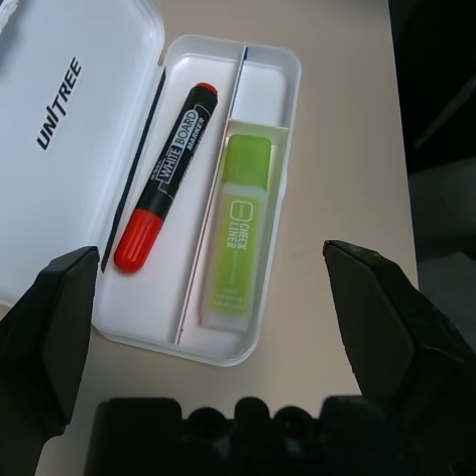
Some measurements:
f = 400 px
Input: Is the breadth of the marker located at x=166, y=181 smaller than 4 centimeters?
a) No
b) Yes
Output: b)
